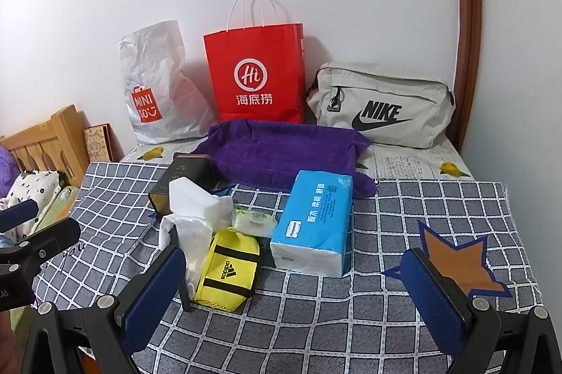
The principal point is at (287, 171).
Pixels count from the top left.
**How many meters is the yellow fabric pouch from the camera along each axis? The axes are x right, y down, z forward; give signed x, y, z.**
-0.081, 0.129, 0.283

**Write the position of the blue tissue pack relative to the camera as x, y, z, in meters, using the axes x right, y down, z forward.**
0.019, 0.074, 0.292

